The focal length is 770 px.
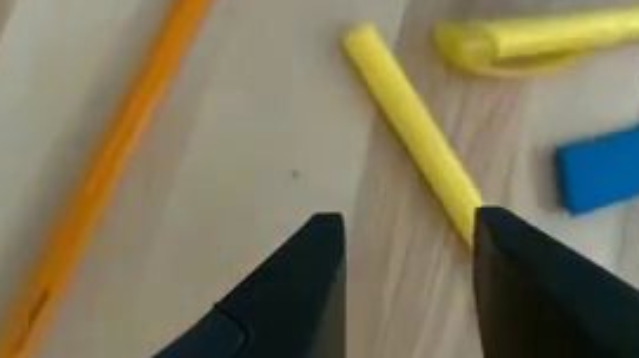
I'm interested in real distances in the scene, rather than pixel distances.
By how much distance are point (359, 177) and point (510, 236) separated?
9.8cm

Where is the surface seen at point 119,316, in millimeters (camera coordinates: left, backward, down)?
(43, -167, 29)

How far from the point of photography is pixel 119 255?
0.166 m

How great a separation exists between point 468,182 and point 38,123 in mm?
104

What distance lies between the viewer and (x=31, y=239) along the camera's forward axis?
158 millimetres

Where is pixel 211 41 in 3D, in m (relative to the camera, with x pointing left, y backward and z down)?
(0.025, -0.174, -0.032)

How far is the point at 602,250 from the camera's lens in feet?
0.755

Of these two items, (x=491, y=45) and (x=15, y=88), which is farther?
(x=491, y=45)

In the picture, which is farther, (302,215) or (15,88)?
(302,215)

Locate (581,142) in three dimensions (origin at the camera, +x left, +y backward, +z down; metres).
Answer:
(-0.076, -0.221, -0.011)

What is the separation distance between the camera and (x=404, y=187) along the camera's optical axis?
0.198 meters

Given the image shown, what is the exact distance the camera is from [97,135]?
0.535 feet

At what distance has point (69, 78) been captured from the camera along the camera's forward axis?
161mm

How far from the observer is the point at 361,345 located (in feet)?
0.634

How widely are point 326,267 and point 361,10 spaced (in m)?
0.118

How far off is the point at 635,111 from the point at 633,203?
0.029 metres

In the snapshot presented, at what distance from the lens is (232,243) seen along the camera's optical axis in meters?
0.178

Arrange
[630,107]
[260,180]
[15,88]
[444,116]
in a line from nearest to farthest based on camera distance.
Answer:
[15,88]
[260,180]
[444,116]
[630,107]

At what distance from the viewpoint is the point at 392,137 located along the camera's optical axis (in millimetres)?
196

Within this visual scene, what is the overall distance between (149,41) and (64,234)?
0.045 meters

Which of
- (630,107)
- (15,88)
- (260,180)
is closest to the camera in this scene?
(15,88)

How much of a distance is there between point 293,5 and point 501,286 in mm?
109

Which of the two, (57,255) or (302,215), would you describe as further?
(302,215)
